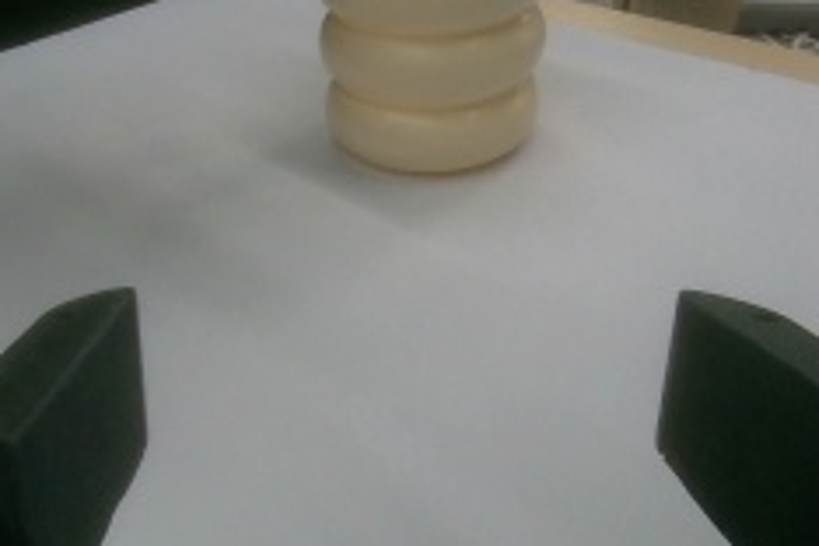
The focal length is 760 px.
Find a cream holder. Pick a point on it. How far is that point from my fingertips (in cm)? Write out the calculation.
Where the fingertips would meet: pixel (392, 324), depth ≈ 11.2 cm
Cream holder: pixel (432, 26), depth ≈ 30.3 cm
Ahead = object depth - fingertip depth = 30.3 - 11.2 = 19.1 cm
Right of the fingertips ≈ 3.1 cm
Down from the fingertips ≈ -10.8 cm
Distance = sqrt(ahead^2 + right^2 + down^2) = sqrt(19.1^2 + 3.1^2 + (-10.8)^2) = 22.2 cm
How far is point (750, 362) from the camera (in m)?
0.09
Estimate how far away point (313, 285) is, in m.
0.29
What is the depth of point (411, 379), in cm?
25.0
